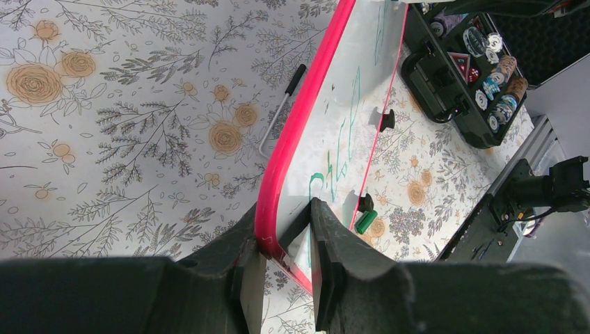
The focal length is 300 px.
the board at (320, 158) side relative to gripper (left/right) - Right
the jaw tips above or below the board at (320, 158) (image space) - Below
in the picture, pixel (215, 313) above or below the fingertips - Below
